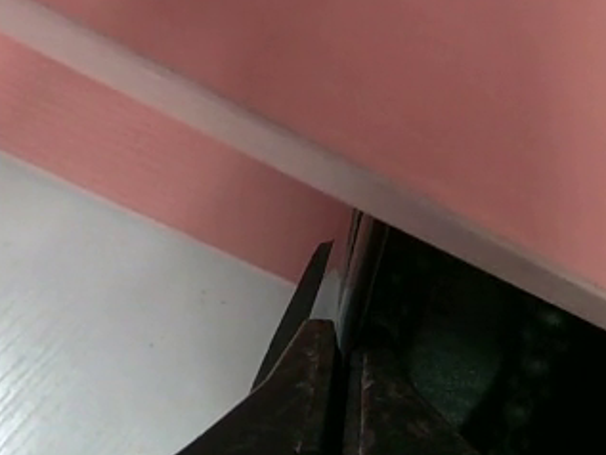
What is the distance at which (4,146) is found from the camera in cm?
23.1

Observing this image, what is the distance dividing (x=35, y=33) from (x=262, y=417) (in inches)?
1.99

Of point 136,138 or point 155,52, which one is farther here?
point 136,138

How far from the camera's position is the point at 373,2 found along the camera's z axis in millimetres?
81

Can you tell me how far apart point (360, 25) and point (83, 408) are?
8.02 inches

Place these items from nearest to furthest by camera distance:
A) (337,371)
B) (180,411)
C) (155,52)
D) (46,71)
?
(155,52), (337,371), (46,71), (180,411)

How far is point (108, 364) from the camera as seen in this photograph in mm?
253

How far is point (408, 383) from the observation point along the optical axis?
10.4 cm

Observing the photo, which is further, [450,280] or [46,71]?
[46,71]

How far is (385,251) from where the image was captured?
0.137 meters

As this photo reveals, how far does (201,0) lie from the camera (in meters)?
0.076

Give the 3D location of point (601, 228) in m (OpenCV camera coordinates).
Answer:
(0.036, 0.000, 0.087)

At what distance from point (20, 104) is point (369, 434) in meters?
0.183

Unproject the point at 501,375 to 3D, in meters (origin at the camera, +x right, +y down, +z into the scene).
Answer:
(0.043, 0.032, 0.156)

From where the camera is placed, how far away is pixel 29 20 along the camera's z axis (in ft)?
0.252

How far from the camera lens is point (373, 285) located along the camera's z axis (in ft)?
0.433

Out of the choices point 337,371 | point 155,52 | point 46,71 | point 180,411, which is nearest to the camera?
point 155,52

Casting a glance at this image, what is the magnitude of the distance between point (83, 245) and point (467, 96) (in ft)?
0.638

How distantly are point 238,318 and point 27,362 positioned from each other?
0.069 m

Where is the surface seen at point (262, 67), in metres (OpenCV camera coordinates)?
(-0.004, -0.016, 0.077)

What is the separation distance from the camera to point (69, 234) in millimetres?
253

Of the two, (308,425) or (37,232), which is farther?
(37,232)
